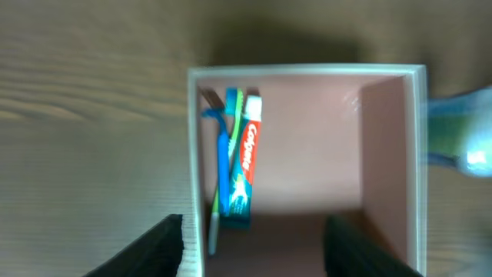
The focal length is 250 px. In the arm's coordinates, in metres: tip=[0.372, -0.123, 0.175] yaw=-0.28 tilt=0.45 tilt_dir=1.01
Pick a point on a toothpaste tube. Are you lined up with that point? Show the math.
Toothpaste tube: at (238, 218)
Spot straight below the gripper: (225, 166)
Gap right in the picture ≈ 0.015 m
Gap up in the picture ≈ -0.059 m
Picture right, in the arm's axes = (cos(yaw), sin(yaw)) = (cos(-0.28), sin(-0.28)) = (0.961, -0.276)
Picture up, in the arm's axes = (-sin(yaw), cos(yaw)) = (0.276, 0.961)
Move = gap right × picture right + gap up × picture up = 0.015 × (0.961, -0.276) + (-0.059) × (0.276, 0.961) = (-0.002, -0.061) m
Target = tip + move = (0.372, -0.123) + (-0.002, -0.061) = (0.370, -0.184) m
Distance to move = √((-0.002)² + (-0.061)²) = 0.061 m
Lined up (within 0.02 m)? 0.061 ≥ 0.02, so no
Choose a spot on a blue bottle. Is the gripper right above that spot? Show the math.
Blue bottle: at (460, 114)
Spot straight below the gripper: (225, 166)
Gap right in the picture ≈ 0.205 m
Gap up in the picture ≈ 0.055 m
Picture right, in the arm's axes = (cos(yaw), sin(yaw)) = (cos(-0.28), sin(-0.28)) = (0.961, -0.276)
Picture up, in the arm's axes = (-sin(yaw), cos(yaw)) = (0.276, 0.961)
Move = gap right × picture right + gap up × picture up = 0.205 × (0.961, -0.276) + 0.055 × (0.276, 0.961) = (0.212, -0.004) m
Target = tip + move = (0.372, -0.123) + (0.212, -0.004) = (0.584, -0.127) m
Distance to move = √(0.212² + (-0.004)²) = 0.212 m
Lined up (within 0.02 m)? 0.212 ≥ 0.02, so no
